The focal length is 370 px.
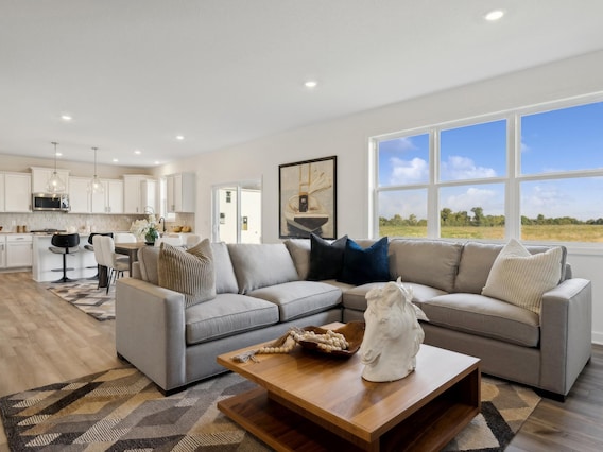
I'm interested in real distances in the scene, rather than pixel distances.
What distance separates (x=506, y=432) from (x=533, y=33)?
2841 mm

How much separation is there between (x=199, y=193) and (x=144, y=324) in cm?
588

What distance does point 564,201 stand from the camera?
11.5 feet

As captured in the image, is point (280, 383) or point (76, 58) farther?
point (76, 58)

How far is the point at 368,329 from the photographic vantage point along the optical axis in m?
1.69

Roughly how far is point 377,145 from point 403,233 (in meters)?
1.23

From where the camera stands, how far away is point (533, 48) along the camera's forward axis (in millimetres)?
3129

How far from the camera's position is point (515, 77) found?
3.65 m

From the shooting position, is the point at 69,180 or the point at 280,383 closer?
the point at 280,383

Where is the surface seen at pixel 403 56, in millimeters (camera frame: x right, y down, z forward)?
(910, -1507, 3277)

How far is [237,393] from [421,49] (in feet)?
9.95

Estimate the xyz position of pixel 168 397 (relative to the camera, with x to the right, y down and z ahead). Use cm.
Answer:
(-80, 103, 219)

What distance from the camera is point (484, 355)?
2507 millimetres

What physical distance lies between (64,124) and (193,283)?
4.50m

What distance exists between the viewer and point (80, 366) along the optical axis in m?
2.66

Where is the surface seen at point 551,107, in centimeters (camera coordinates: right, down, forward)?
(238, -113, 353)

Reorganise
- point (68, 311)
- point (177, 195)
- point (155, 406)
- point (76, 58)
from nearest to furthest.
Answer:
point (155, 406) < point (76, 58) < point (68, 311) < point (177, 195)

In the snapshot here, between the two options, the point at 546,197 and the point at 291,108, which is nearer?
the point at 546,197

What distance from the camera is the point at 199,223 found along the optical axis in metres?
8.05

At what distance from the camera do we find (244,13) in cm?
260

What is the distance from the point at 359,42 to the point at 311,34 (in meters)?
0.42

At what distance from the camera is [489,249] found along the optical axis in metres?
3.15

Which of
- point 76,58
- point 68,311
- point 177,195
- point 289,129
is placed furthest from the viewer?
point 177,195
